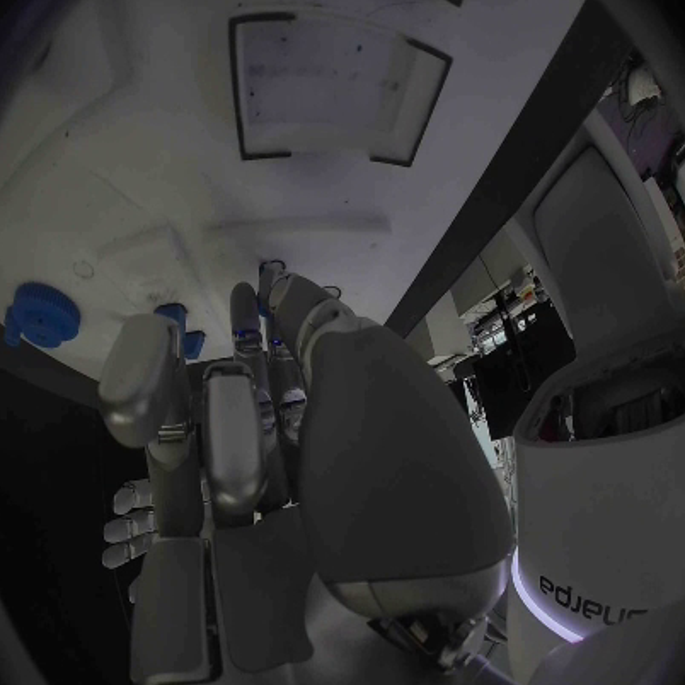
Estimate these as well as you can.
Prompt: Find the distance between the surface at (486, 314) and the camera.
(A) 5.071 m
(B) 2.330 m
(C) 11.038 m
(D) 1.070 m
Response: D

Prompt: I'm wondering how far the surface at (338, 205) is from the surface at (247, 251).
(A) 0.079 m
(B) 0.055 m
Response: B

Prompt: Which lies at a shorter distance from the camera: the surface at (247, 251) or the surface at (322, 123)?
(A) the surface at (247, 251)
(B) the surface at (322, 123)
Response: B

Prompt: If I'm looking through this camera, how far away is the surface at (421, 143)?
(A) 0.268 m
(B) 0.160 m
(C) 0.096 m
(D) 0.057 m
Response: C

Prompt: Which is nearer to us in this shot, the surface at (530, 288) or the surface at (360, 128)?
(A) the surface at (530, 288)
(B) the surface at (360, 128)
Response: B

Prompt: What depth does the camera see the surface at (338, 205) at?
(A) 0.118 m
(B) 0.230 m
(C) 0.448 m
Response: A

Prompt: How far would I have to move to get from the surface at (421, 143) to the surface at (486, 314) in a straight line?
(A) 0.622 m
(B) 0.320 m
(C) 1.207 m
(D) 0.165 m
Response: C

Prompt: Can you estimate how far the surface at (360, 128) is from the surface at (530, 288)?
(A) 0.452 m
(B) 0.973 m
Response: B

